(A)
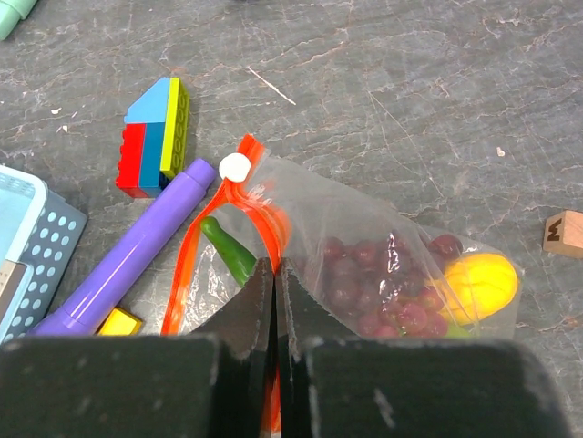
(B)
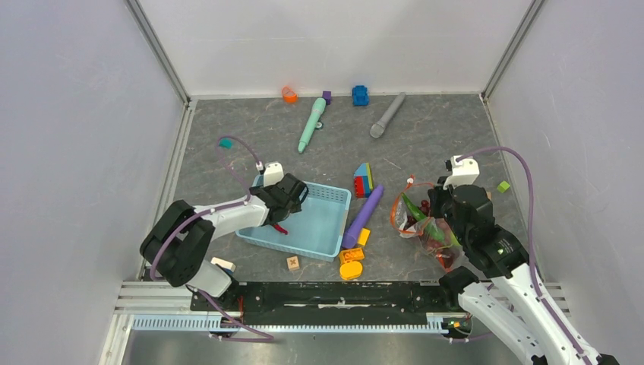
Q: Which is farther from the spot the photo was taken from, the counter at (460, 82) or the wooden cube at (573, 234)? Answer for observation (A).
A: the counter
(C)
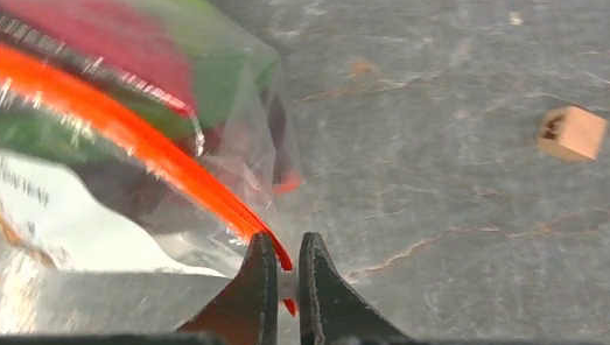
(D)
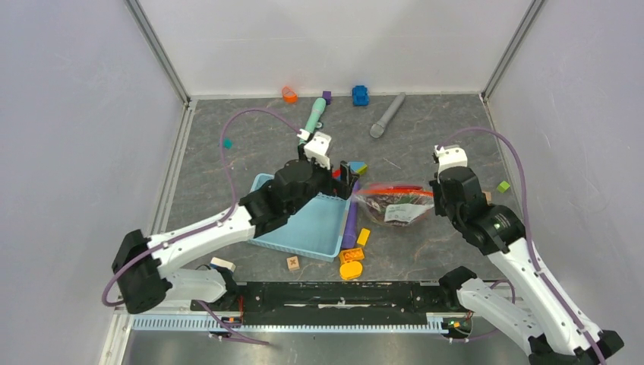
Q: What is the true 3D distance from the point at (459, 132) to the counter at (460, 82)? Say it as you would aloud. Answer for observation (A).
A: six centimetres
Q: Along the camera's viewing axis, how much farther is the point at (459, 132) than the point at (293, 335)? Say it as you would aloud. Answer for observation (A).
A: thirty centimetres
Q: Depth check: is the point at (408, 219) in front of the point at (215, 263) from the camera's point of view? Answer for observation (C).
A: no
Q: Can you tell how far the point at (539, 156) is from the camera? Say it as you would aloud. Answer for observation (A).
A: thirty-seven centimetres
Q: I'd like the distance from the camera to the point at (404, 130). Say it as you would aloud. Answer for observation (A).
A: thirty-eight centimetres
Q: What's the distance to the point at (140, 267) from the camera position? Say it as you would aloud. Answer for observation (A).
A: thirty-four centimetres
